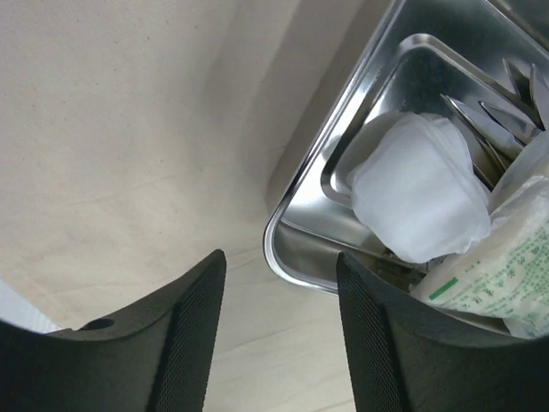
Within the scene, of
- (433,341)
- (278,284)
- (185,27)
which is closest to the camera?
(433,341)

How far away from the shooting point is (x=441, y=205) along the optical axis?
0.168 meters

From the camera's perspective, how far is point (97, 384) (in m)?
0.052

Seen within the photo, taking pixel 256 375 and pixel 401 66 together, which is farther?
pixel 256 375

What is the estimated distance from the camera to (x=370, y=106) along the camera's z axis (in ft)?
0.574

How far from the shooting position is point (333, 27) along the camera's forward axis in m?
0.154

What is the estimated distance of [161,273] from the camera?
0.205 metres

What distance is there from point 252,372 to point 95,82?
22.4 centimetres

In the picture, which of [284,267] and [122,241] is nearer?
[284,267]

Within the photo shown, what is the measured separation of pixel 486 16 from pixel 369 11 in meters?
0.059

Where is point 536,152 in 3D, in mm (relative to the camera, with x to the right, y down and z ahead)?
(129, -26, 166)

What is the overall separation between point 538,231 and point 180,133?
0.177 m

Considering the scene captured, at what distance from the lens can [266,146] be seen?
177 mm

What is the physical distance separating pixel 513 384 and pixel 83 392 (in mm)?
56

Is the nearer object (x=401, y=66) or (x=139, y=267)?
(x=401, y=66)

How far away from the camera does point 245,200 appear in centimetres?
19.0

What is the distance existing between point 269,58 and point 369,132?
0.213ft

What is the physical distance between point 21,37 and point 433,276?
22.4 cm

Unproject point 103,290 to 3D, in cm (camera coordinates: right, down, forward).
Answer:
(-10.1, 5.0, 20.4)

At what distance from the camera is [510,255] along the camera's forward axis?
16.6 cm

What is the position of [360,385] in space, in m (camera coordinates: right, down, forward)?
(0.025, 0.053, 0.099)

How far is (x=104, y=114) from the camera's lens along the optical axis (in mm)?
157

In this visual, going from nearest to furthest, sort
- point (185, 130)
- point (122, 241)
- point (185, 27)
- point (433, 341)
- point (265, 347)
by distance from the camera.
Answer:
point (433, 341), point (185, 27), point (185, 130), point (122, 241), point (265, 347)
